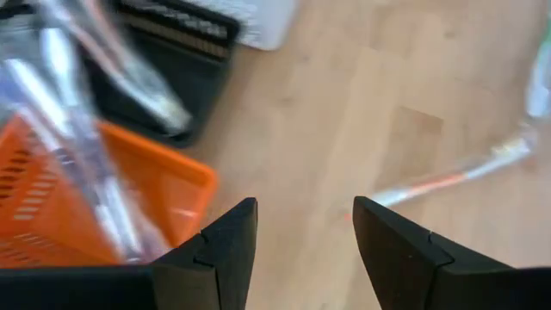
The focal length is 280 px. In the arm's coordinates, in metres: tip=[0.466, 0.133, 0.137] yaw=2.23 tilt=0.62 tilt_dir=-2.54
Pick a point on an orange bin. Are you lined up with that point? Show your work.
Orange bin: at (52, 198)
Going straight down, the gripper lands at: (283, 222)
Gap right in the picture ≈ -0.197 m
Gap up in the picture ≈ 0.020 m
Picture right, in the arm's axes = (cos(yaw), sin(yaw)) = (cos(2.23), sin(2.23)) = (-0.612, 0.790)
Picture up, in the arm's axes = (-sin(yaw), cos(yaw)) = (-0.790, -0.612)
Move = gap right × picture right + gap up × picture up = -0.197 × (-0.612, 0.790) + 0.020 × (-0.790, -0.612) = (0.105, -0.168) m
New position = tip + move = (0.466, 0.133) + (0.105, -0.168) = (0.571, -0.035) m
Length of the move = √(0.105² + (-0.168)²) = 0.198 m
Lined up (within 0.02 m)? 0.198 ≥ 0.02, so no
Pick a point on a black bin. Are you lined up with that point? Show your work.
Black bin: at (180, 59)
Going straight down, the gripper lands at: (283, 222)
Gap right in the picture ≈ -0.098 m
Gap up in the picture ≈ 0.151 m
Picture right, in the arm's axes = (cos(yaw), sin(yaw)) = (cos(2.23), sin(2.23)) = (-0.612, 0.790)
Picture up, in the arm's axes = (-sin(yaw), cos(yaw)) = (-0.790, -0.612)
Move = gap right × picture right + gap up × picture up = -0.098 × (-0.612, 0.790) + 0.151 × (-0.790, -0.612) = (-0.059, -0.170) m
New position = tip + move = (0.466, 0.133) + (-0.059, -0.170) = (0.407, -0.037) m
Length of the move = √((-0.059)² + (-0.170)²) = 0.180 m
Lined up (within 0.02 m)? 0.180 ≥ 0.02, so no
